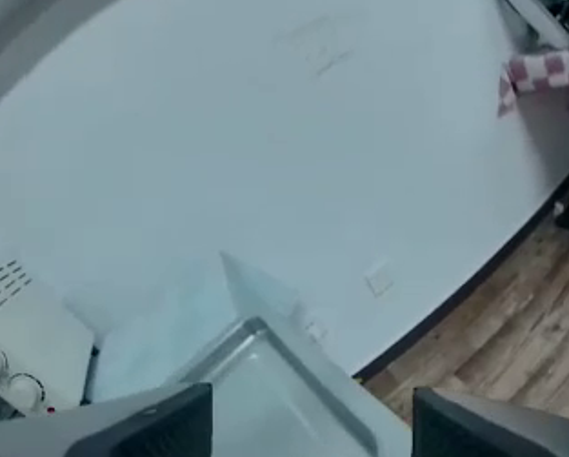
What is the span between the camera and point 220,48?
53.9 cm

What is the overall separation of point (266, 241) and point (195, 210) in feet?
0.565

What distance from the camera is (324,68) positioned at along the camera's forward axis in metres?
0.585

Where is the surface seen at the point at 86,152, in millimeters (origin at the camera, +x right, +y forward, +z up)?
(-422, 524, 167)

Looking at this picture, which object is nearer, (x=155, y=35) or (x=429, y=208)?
(x=155, y=35)

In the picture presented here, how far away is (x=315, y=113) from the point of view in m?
0.604

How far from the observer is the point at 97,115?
1.697 feet

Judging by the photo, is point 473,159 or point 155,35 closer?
point 155,35

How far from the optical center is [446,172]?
698 mm

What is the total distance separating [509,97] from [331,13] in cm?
63.2

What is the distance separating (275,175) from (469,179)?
58.6cm

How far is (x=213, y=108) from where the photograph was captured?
1.846ft

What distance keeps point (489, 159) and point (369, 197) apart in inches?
17.89

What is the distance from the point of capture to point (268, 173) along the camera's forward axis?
0.610 meters

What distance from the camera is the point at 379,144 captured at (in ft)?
2.115

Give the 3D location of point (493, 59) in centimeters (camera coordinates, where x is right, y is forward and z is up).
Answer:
(62.5, 64.7, 54.2)

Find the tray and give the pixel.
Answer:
(282, 428)
